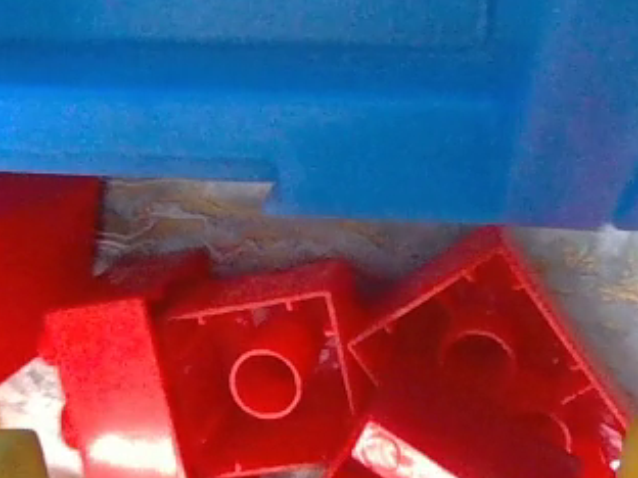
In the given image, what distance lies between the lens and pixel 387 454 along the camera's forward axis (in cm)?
11.8

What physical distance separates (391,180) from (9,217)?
0.068m

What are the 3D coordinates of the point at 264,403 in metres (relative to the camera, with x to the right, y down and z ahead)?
(-0.010, 0.029, 0.145)

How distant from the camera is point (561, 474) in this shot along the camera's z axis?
11.8 cm

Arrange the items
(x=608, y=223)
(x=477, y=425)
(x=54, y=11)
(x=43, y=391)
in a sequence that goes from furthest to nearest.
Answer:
(x=43, y=391) > (x=54, y=11) > (x=477, y=425) > (x=608, y=223)

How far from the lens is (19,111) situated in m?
0.103

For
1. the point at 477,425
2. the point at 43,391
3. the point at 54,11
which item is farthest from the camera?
the point at 43,391

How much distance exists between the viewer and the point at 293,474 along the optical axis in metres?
0.169

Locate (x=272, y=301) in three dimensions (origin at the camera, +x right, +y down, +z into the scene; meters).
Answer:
(-0.008, 0.010, 0.139)

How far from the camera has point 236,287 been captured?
0.149 m

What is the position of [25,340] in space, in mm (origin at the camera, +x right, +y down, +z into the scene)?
(-51, 17, 142)

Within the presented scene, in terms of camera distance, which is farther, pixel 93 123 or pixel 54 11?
pixel 54 11

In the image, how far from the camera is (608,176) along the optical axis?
85mm

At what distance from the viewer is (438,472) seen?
115mm

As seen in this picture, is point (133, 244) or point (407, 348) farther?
point (133, 244)

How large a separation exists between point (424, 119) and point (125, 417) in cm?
7.8

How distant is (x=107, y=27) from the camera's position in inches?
6.04

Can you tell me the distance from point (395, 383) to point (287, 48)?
0.064 m

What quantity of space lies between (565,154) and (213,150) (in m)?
0.042

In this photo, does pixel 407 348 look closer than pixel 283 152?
No

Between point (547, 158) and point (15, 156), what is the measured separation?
2.68 inches

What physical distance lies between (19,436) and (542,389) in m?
0.083

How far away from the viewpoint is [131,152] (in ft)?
0.336
